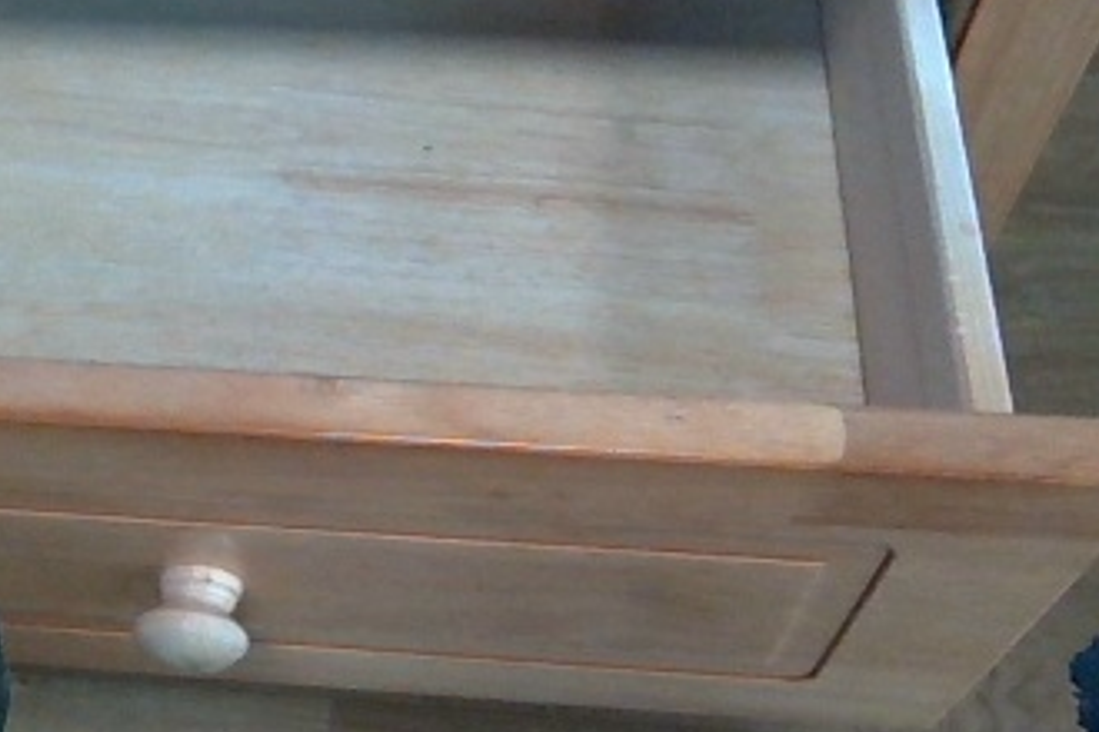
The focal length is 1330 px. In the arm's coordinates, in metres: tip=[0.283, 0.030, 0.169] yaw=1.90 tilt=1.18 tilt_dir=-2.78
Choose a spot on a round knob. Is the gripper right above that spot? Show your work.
Round knob: at (201, 610)
Spot straight below the gripper: below the picture
Offset right in the picture ≈ -0.064 m
Offset up in the picture ≈ 0.086 m
Picture right, in the arm's axes = (cos(yaw), sin(yaw)) = (cos(1.90), sin(1.90)) = (-0.323, 0.946)
Picture up, in the arm's axes = (-sin(yaw), cos(yaw)) = (-0.946, -0.323)
Move = offset right * picture right + offset up * picture up = -0.064 * (-0.323, 0.946) + 0.086 * (-0.946, -0.323) = (-0.061, -0.088) m
New position = tip + move = (0.283, 0.030) + (-0.061, -0.088) = (0.222, -0.058) m
Distance to move = sqrt((-0.061)^2 + (-0.088)^2) = 0.107 m
Lined up (within 0.02 m)? 0.107 >= 0.02, so no
